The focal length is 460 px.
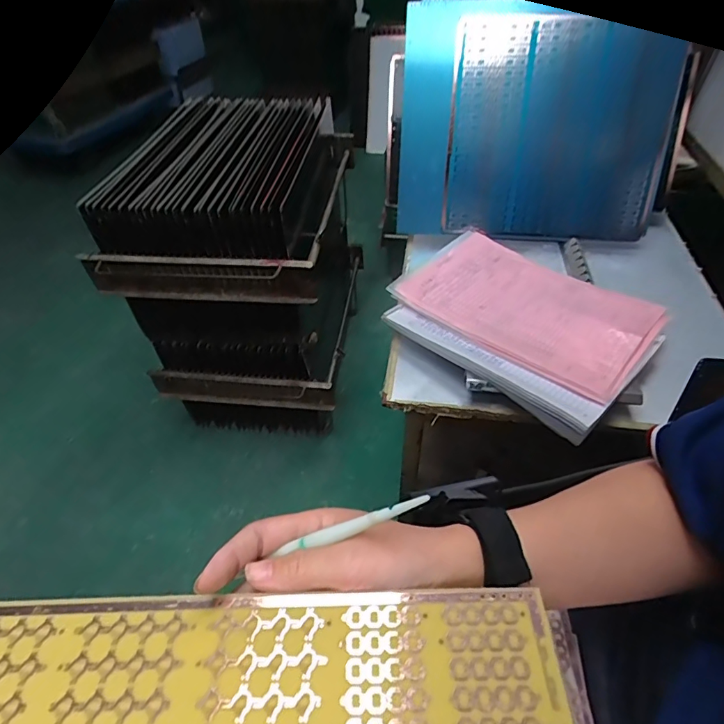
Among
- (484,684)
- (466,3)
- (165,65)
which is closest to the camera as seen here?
(484,684)

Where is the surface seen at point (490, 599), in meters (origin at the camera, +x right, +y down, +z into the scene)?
(0.066, 0.122, 0.237)

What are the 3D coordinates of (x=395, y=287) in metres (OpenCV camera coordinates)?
(0.047, -0.105, 0.645)

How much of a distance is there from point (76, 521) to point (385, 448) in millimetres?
691

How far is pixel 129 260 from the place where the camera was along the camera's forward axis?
0.766m

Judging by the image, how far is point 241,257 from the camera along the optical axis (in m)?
0.755

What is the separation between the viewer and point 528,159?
673 millimetres

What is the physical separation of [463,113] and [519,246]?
0.779 feet

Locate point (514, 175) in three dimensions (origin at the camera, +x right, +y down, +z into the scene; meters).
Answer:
(0.225, -0.275, 0.682)

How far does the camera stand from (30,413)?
4.033 ft

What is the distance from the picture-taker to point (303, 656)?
223mm

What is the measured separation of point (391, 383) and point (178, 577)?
2.362 ft

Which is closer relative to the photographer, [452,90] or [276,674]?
[276,674]

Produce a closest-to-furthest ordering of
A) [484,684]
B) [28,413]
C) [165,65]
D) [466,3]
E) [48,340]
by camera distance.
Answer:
[484,684], [466,3], [28,413], [48,340], [165,65]

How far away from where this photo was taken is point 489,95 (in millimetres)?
663

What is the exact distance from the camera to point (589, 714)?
1.141 feet

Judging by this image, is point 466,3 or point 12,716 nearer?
point 12,716

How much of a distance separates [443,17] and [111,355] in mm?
1155

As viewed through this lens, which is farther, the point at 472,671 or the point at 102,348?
the point at 102,348

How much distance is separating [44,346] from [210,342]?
77.6cm

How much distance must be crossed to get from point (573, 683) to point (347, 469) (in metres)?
0.766

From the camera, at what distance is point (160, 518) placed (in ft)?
3.278

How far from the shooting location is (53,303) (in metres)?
1.485
